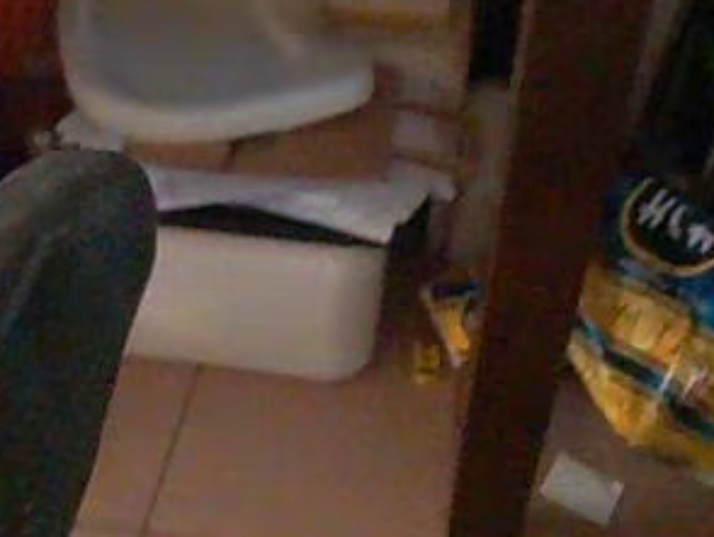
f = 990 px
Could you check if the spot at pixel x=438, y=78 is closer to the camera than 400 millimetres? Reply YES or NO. NO
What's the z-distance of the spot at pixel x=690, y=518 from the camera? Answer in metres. 0.95 metres
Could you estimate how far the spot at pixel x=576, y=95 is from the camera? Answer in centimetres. 52 centimetres
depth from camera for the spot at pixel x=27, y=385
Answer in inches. 3 inches
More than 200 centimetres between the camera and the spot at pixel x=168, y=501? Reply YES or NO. NO
